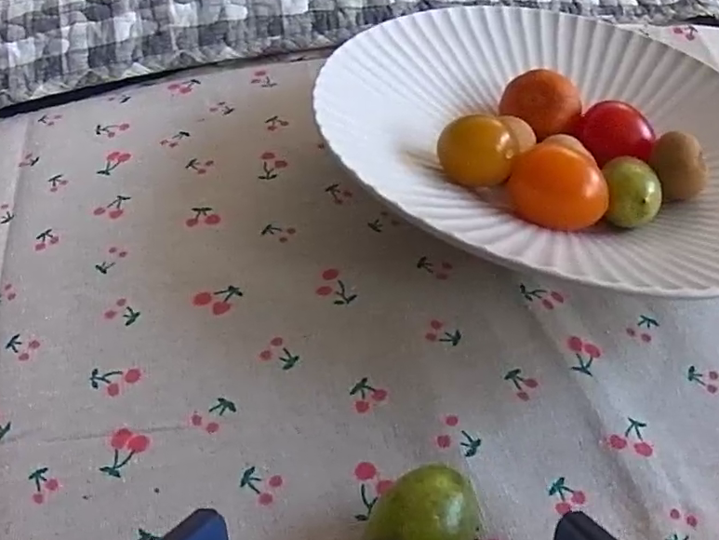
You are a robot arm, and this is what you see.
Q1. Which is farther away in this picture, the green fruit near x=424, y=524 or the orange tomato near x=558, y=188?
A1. orange tomato

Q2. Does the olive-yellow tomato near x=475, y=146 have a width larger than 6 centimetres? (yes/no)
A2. no

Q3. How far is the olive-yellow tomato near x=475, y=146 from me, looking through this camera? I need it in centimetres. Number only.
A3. 24.6

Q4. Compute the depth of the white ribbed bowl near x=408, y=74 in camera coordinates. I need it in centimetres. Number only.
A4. 29.6

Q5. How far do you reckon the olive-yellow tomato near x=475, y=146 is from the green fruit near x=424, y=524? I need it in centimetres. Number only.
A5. 14.5

